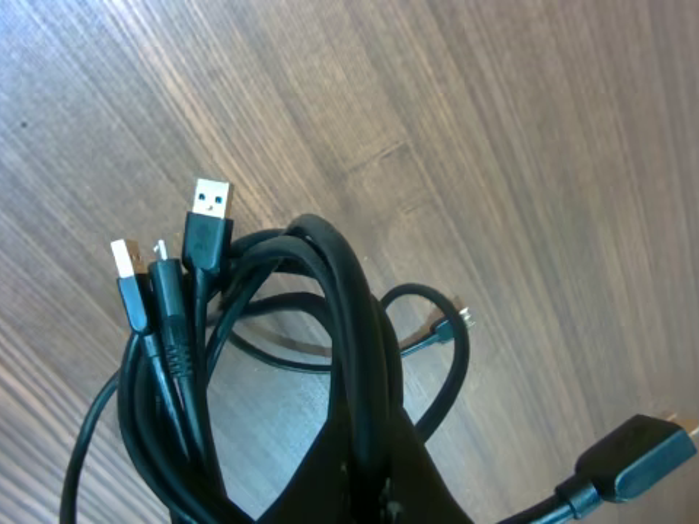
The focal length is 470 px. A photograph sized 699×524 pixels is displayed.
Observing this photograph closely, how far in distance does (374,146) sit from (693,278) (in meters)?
0.312

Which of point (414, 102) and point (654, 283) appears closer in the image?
point (414, 102)

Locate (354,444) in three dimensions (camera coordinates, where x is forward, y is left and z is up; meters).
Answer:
(0.074, -0.001, -0.029)

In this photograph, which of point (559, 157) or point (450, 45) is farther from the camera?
point (559, 157)

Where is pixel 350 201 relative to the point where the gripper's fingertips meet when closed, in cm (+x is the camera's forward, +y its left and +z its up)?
(17.3, 0.3, 6.8)

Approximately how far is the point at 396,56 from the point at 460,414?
24.7 cm

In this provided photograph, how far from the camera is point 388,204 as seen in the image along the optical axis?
27.7 centimetres

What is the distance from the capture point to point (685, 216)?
35.8cm

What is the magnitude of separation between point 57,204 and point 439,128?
0.200 m

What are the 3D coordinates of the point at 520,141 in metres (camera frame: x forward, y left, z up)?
(0.292, -0.108, 0.076)

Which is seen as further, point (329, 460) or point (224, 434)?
point (224, 434)

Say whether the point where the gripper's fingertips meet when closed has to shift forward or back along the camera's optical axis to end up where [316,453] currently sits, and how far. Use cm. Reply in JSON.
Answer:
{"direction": "back", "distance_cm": 2.3}

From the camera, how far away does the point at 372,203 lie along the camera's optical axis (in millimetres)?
273

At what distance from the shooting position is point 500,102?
0.918 feet

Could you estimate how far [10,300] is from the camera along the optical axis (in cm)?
23.1

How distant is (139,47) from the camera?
21.6 cm

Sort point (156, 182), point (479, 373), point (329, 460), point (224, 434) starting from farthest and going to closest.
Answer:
point (479, 373), point (224, 434), point (156, 182), point (329, 460)

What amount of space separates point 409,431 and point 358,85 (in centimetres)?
21.1

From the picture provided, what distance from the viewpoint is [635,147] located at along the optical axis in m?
0.322

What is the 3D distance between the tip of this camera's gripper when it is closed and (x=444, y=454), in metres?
0.287

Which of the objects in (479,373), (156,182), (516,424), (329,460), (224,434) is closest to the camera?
(329,460)

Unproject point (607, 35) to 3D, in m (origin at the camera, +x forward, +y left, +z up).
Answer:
(0.289, -0.164, 0.144)

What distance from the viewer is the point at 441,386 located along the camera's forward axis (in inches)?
12.96

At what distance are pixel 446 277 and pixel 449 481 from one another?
17.0 cm

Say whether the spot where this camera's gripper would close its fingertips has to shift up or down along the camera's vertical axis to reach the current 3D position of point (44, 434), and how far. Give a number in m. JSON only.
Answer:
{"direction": "down", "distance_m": 0.057}

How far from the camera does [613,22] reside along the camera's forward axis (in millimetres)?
288

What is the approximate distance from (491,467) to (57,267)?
33.2 centimetres
